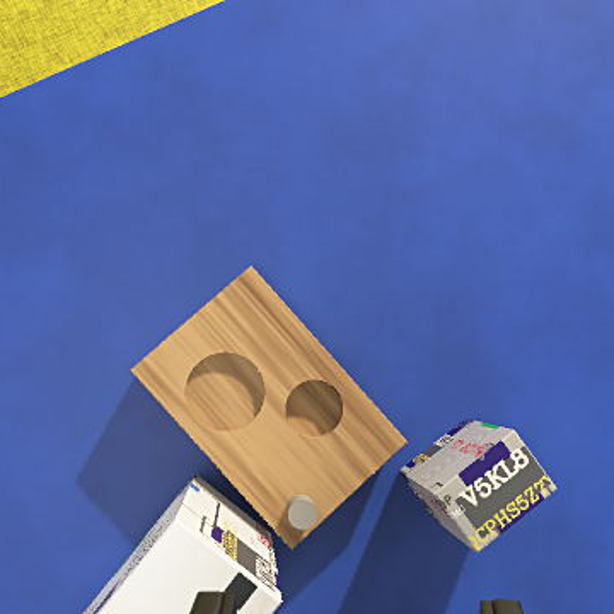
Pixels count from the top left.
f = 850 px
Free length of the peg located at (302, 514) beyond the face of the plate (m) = 0.017
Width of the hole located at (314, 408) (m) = 0.028
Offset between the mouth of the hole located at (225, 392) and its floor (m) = 0.006
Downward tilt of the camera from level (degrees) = 84
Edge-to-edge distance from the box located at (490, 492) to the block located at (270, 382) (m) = 0.014
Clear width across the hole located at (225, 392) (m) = 0.038
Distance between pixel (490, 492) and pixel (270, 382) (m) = 0.117
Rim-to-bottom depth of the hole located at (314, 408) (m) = 0.011
